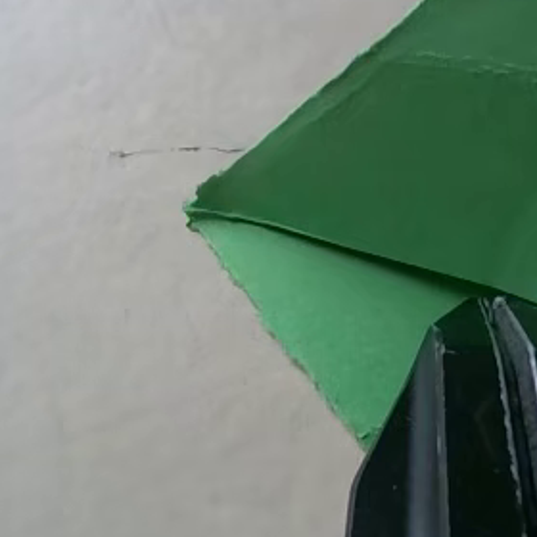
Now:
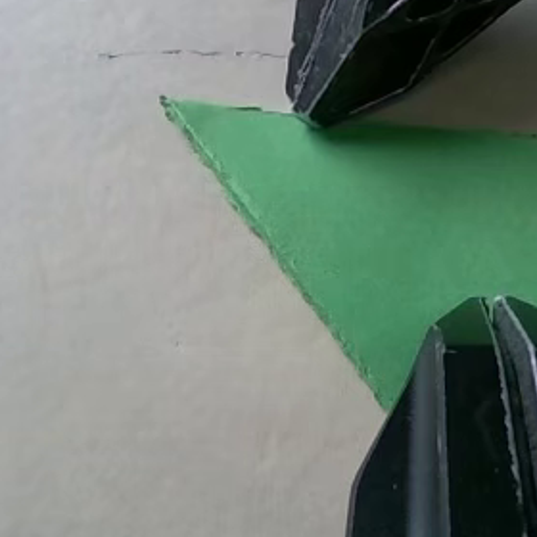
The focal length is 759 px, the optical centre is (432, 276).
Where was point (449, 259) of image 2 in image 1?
hidden
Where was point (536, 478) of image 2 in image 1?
on the gripper
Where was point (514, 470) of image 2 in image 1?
on the gripper
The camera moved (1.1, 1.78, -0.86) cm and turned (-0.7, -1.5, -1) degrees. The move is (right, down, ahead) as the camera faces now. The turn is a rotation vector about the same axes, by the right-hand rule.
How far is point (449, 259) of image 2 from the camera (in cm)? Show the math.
In image 1: hidden, so can't triangulate
Depth by eye ≈ 10.5 cm
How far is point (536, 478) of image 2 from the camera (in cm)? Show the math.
In image 1: it moves with the camera, so can't triangulate
Depth by eye ≈ 6.4 cm
